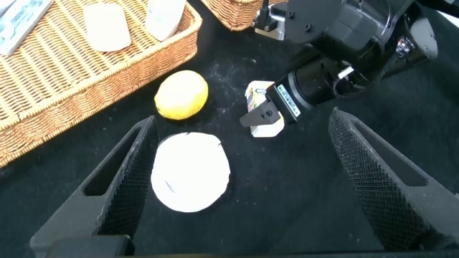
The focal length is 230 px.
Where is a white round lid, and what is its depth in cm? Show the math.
Location: (191, 172)
Edge pixels: (183, 212), (198, 132)
Size in the image = √((198 - 183)² + (212 - 132)²) = 81 px
Real size ≈ 10.6 cm
Distance = focal length × real size / size in the image = 230 × 10.6 / 81 = 30.1 cm
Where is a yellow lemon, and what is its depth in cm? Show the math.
Location: (181, 96)
Edge pixels: (161, 115), (201, 76)
Size in the image = √((201 - 161)² + (115 - 76)²) = 56 px
Real size ≈ 8.0 cm
Distance = focal length × real size / size in the image = 230 × 8.0 / 56 = 32.9 cm
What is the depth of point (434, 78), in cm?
49.6
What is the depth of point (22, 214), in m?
0.269
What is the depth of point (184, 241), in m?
0.288
